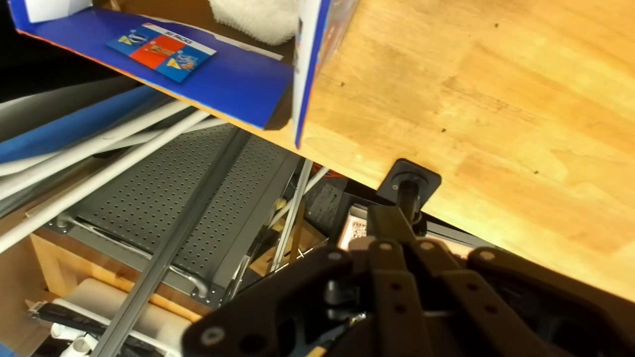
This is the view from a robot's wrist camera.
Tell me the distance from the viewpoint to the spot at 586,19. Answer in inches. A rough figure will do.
15

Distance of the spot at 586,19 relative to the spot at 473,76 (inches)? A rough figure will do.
5

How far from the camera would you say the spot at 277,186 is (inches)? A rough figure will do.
56

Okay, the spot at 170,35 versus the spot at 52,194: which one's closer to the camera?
spot at 170,35

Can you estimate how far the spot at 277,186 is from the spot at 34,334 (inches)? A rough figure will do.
37

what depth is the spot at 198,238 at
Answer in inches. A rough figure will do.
43

